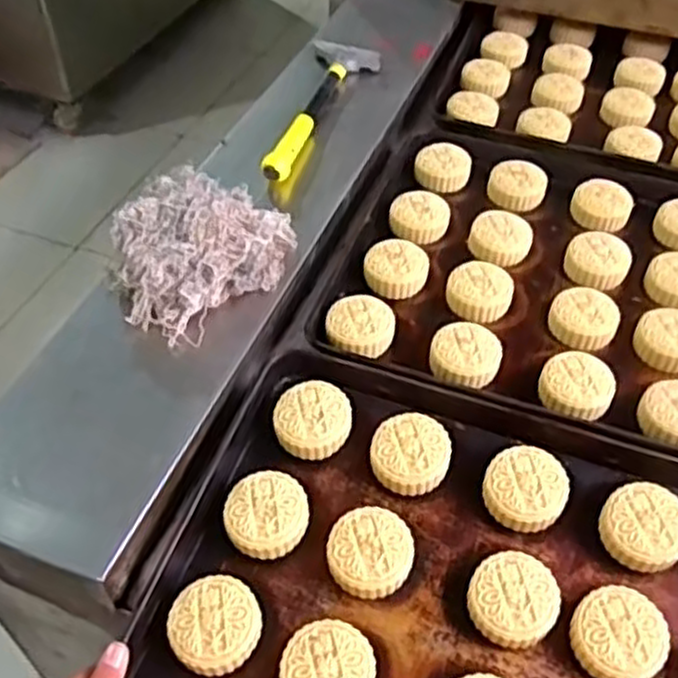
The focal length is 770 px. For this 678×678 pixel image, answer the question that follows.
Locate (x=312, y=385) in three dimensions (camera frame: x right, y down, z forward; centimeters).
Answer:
(-2.4, 4.2, 69.4)

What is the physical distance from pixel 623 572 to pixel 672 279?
1.134 feet

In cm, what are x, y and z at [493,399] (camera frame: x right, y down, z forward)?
(14.0, 5.5, 69.9)

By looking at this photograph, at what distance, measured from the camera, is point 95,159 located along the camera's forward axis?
2.238 meters

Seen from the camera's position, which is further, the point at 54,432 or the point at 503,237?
the point at 503,237

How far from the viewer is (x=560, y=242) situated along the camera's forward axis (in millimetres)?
880

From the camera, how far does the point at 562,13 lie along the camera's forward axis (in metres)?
1.135

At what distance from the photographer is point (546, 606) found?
0.576 m

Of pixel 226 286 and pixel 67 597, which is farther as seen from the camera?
pixel 226 286

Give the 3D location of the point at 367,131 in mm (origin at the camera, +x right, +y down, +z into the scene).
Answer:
(36, -264, 985)

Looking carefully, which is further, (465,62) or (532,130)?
(465,62)

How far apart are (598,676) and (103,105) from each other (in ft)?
8.196

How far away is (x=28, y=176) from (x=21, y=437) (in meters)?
1.791

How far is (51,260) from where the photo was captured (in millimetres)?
2068

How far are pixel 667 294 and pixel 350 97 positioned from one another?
489 millimetres

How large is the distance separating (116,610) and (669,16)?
1.030 metres

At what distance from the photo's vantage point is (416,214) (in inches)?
34.52

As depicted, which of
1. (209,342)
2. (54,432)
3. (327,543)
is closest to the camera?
(327,543)

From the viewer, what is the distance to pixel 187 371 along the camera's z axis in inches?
28.70

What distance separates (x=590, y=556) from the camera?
0.623 m

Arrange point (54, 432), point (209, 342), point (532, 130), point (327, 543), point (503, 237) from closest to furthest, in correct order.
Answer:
1. point (327, 543)
2. point (54, 432)
3. point (209, 342)
4. point (503, 237)
5. point (532, 130)

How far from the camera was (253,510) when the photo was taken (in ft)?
2.052

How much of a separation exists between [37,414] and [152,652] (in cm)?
22.8
